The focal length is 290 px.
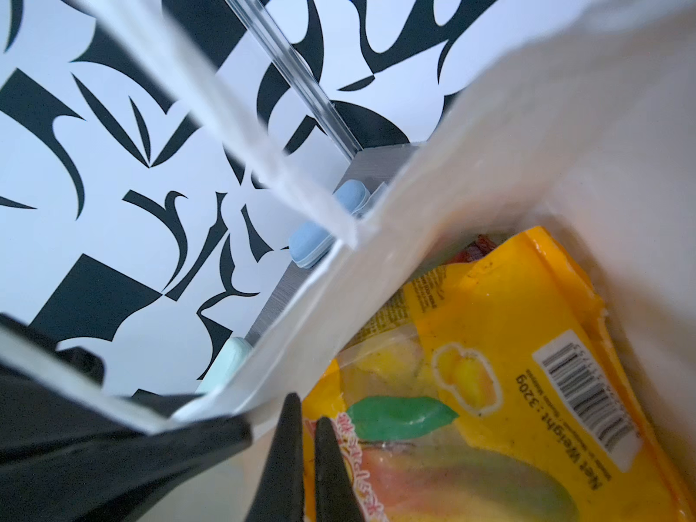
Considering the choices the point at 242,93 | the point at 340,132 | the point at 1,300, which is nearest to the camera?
the point at 1,300

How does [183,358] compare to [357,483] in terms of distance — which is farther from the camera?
[183,358]

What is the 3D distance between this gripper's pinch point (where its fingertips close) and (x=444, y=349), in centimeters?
7.7

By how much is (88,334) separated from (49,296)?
80mm

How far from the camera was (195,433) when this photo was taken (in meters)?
0.077

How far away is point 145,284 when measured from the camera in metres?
0.495

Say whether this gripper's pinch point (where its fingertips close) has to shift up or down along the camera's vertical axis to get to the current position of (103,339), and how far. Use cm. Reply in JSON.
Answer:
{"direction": "down", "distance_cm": 7.6}

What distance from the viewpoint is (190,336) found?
562 millimetres

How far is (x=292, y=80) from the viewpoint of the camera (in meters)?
0.579

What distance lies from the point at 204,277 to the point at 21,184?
0.284m

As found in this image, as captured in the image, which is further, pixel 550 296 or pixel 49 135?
pixel 49 135

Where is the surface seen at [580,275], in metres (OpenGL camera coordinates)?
(0.103, -0.006, -0.140)

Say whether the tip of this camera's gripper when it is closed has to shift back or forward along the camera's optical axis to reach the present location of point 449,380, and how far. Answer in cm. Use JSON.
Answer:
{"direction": "forward", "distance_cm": 4.9}

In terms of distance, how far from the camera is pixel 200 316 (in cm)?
56.7

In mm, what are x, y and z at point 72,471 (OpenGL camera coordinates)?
(-66, -47, -64)

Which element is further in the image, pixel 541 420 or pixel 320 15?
pixel 320 15

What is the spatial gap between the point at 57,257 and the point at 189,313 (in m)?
0.219

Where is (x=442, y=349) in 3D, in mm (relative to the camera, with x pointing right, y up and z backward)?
(45, -40, -146)

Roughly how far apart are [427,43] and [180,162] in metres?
0.425

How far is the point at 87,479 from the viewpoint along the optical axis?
2.56 inches

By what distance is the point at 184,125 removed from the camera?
48.3 cm

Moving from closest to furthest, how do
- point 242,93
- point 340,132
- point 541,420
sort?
point 541,420
point 242,93
point 340,132

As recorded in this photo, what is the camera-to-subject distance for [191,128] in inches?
19.33

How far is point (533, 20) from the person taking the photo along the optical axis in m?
0.331

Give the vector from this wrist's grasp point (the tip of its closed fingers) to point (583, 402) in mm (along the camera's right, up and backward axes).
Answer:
(108, -5, -39)

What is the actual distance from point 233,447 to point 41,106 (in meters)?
0.543

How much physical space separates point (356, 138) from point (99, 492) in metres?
0.683
